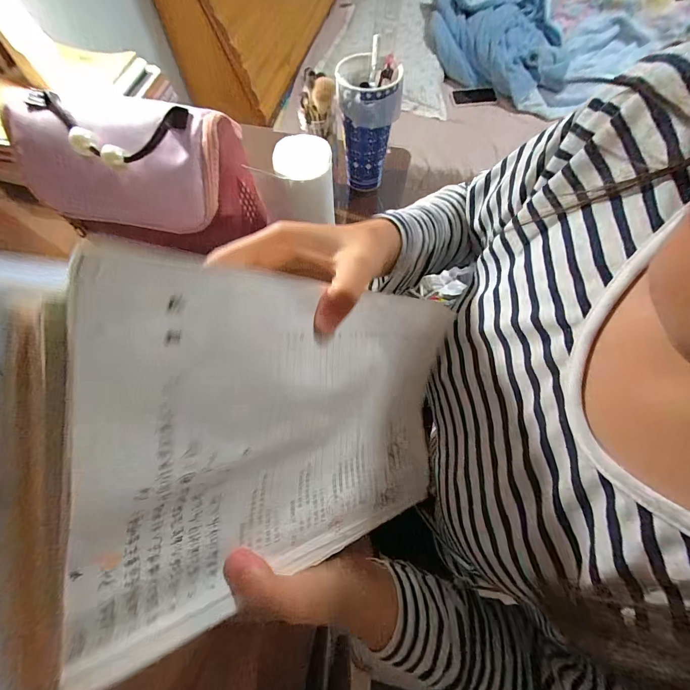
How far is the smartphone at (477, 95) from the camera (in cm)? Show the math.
Edge pixels: (452, 97), (495, 94)
True span parallel to the image plane ~ 15.8 cm
Span in pixels = sqrt((495 - 452)**2 + (97 - 94)**2) = 43 px
Focal length ~ 330 px
Distance from the camera = focal length * true span / span in pixels = 330 * 15.8 / 43 = 121.3 cm
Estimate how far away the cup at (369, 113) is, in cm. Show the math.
Edge pixels: (375, 34), (375, 190)
True span parallel to the image plane ~ 23.8 cm
Span in pixels = 190 - 34 = 156 px
Distance from the camera = focal length * true span / span in pixels = 330 * 23.8 / 156 = 50.3 cm
